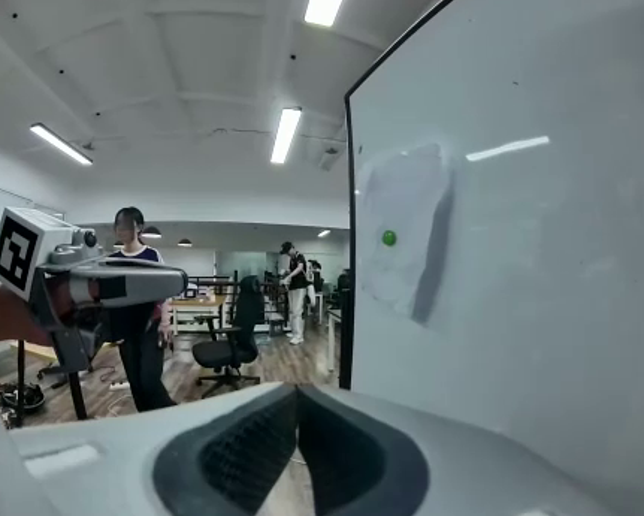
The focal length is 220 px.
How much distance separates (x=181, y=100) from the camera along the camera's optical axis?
2877 millimetres

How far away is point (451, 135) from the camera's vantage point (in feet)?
1.154

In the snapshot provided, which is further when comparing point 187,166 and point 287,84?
point 187,166

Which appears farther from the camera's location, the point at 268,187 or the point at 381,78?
the point at 268,187

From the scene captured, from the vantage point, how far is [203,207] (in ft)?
14.996

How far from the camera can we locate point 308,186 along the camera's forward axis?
5096 mm

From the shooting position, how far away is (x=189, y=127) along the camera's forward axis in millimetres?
3562

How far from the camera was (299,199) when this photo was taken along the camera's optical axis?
16.700ft

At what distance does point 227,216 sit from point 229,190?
1.863ft

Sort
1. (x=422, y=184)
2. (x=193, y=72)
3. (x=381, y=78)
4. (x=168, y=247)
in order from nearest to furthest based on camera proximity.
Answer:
(x=422, y=184) → (x=381, y=78) → (x=193, y=72) → (x=168, y=247)

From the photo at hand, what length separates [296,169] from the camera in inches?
194.43

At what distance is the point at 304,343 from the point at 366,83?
13.083 feet

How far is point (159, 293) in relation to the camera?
6.36 inches

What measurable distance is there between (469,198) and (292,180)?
16.436ft

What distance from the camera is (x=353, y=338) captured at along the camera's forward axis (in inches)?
23.31

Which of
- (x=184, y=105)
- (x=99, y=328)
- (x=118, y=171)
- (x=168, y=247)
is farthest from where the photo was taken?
(x=168, y=247)

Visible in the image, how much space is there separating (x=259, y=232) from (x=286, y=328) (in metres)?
2.491

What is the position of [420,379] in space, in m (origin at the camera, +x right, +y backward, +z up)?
(0.195, -0.388, -0.230)

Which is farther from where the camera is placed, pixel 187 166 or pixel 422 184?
pixel 187 166

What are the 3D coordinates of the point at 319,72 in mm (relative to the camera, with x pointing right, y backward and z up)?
(13, -2610, 2515)

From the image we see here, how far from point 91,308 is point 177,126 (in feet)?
15.908

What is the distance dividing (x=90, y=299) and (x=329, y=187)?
537.3 centimetres

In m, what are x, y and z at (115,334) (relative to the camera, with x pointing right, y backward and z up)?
(-0.212, -0.170, -0.077)
